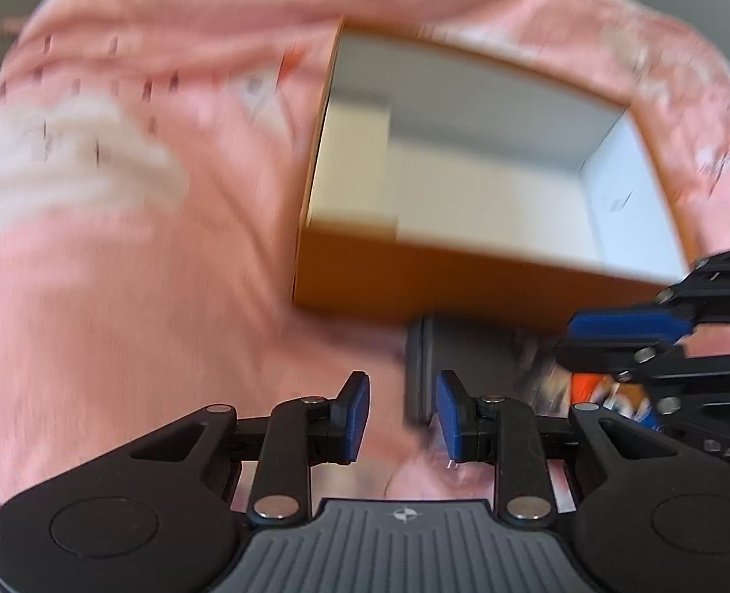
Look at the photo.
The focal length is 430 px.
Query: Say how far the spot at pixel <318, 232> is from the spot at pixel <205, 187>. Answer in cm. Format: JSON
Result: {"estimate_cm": 13.9}
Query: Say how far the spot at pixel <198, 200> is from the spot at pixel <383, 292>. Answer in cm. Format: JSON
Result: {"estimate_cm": 14.9}
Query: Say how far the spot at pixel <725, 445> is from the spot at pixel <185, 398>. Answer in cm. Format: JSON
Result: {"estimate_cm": 20.7}
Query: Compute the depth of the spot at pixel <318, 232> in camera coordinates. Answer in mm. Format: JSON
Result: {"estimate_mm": 210}
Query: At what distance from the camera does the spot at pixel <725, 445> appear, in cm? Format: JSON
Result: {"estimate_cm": 8.2}
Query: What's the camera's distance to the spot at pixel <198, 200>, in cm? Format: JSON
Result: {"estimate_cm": 28.7}
